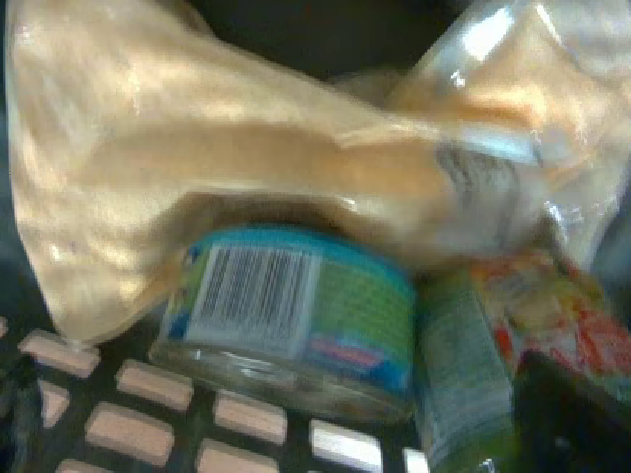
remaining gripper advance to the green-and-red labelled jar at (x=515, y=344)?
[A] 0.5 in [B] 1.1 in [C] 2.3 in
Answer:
[B]
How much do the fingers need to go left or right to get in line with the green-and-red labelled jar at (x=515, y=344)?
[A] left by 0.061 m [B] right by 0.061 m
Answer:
[B]
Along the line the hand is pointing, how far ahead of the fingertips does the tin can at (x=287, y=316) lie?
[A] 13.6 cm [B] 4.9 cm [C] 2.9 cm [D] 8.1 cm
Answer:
[C]
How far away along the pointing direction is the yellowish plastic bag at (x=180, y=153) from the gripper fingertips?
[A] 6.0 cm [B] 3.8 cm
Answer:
[A]
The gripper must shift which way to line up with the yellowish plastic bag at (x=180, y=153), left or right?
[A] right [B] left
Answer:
[B]
